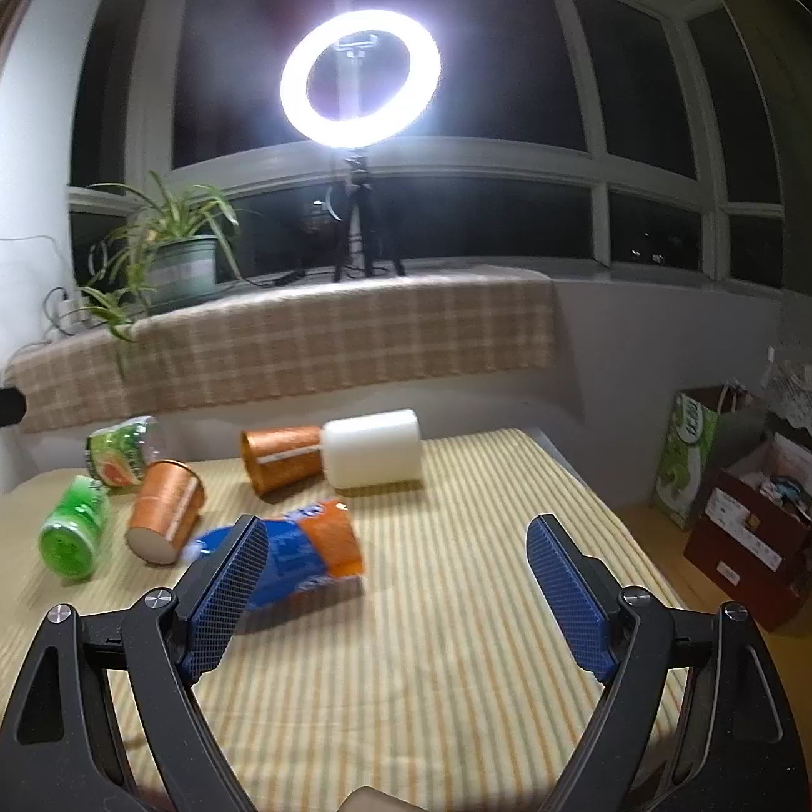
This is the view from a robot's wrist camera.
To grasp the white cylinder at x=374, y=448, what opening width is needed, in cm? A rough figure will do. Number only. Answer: 10
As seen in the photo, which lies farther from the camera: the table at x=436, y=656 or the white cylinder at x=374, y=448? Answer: white cylinder
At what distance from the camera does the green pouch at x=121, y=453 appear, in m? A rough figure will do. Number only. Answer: 0.36
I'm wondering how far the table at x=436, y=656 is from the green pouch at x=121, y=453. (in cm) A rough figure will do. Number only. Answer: 39
